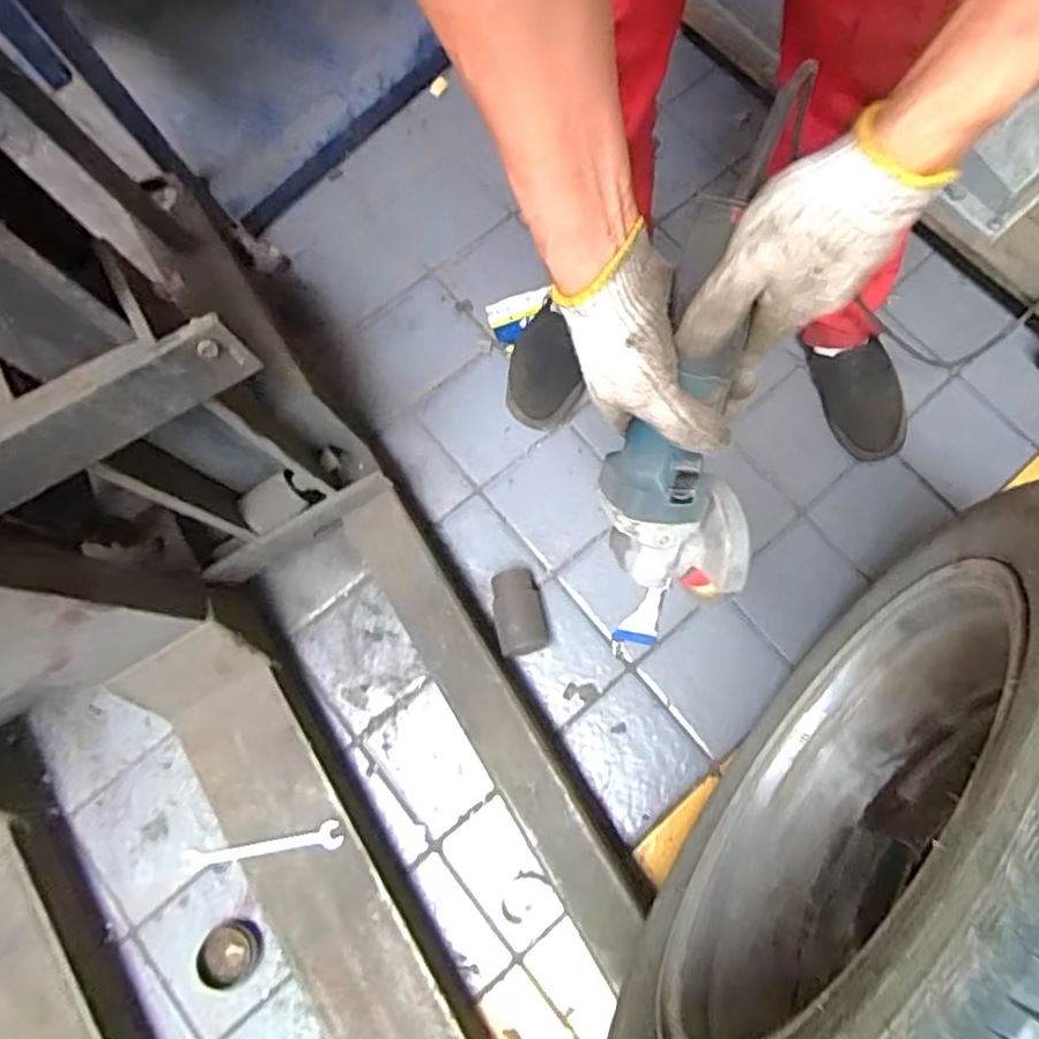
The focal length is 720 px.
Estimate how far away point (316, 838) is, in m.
0.764
